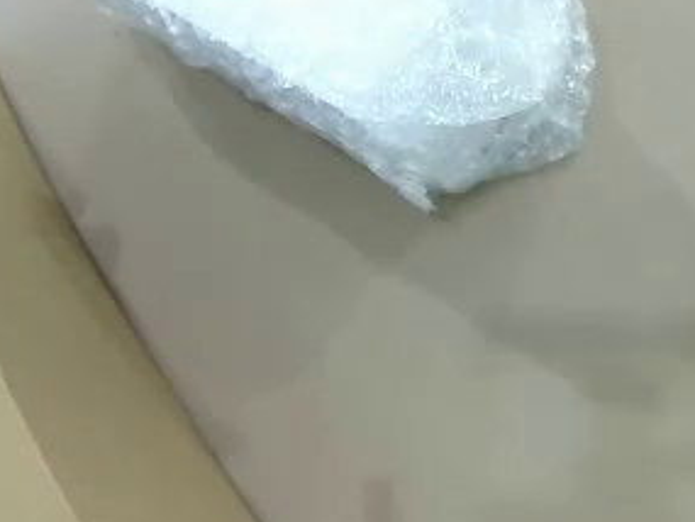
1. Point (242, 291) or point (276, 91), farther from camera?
Point (242, 291).
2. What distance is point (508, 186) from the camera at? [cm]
25.4 cm.
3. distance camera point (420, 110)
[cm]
18.2 cm.
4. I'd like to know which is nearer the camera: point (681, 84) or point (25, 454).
Point (681, 84).
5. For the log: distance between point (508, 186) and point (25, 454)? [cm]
18.5 cm.
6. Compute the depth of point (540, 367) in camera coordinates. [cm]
24.3 cm.
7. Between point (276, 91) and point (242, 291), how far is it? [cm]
8.6 cm.
